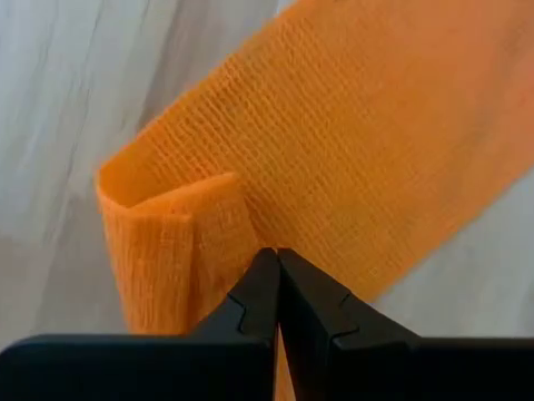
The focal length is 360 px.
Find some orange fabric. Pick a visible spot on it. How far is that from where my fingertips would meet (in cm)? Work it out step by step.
Where the fingertips would meet: at (279, 266), depth ≈ 11.0 cm
Orange fabric: at (346, 143), depth ≈ 11.7 cm
Ahead = object depth - fingertip depth = 11.7 - 11.0 = 0.7 cm
Right of the fingertips ≈ 2.2 cm
Down from the fingertips ≈ -3.9 cm
Distance = sqrt(ahead^2 + right^2 + down^2) = sqrt(0.7^2 + 2.2^2 + (-3.9)^2) = 4.5 cm
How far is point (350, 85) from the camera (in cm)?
11.4
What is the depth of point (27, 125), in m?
0.107
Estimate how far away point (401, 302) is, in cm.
13.0
